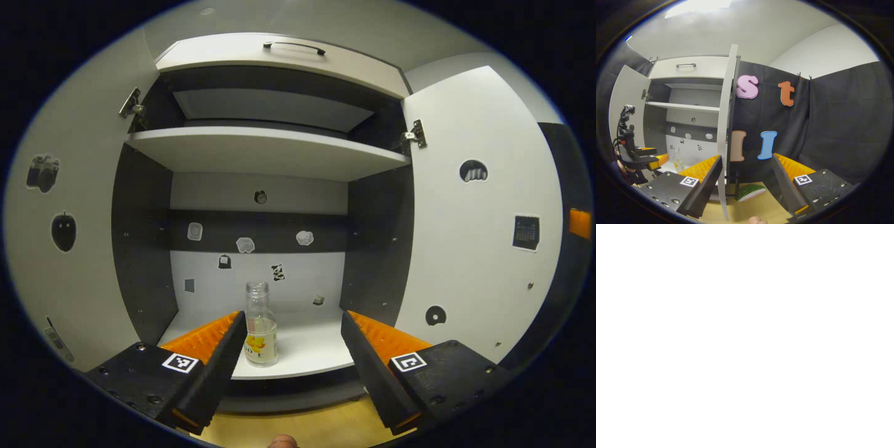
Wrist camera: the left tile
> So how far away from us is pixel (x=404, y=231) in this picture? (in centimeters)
31.7 centimetres
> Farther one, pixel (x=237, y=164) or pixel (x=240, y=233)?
Pixel (x=240, y=233)
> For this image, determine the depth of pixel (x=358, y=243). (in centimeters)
47.7 centimetres
